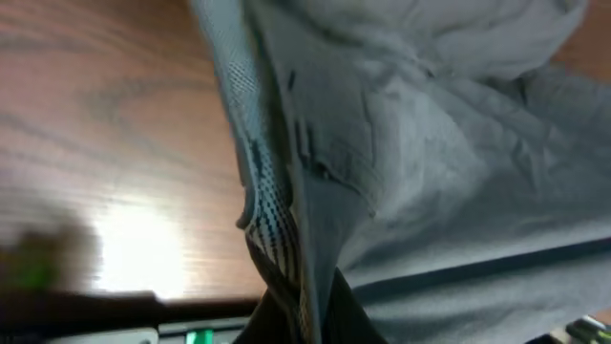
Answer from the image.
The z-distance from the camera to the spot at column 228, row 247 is 11.7 in.
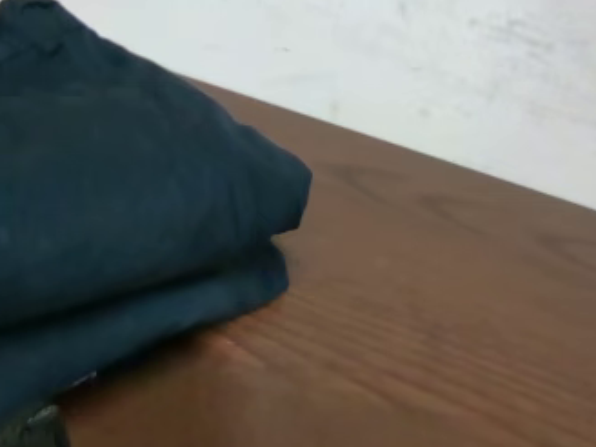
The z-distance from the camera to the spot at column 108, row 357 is 9.5 in.
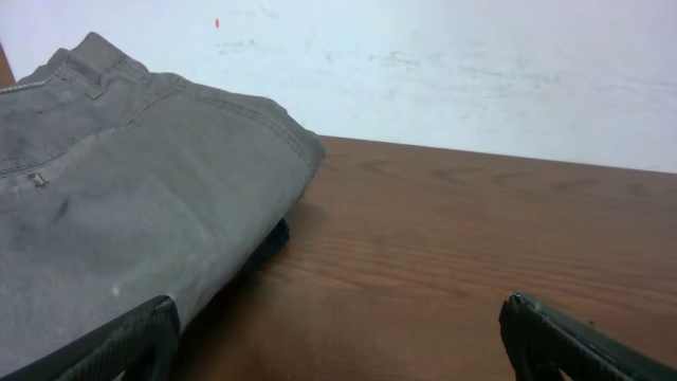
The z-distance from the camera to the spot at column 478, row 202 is 18.6 in.
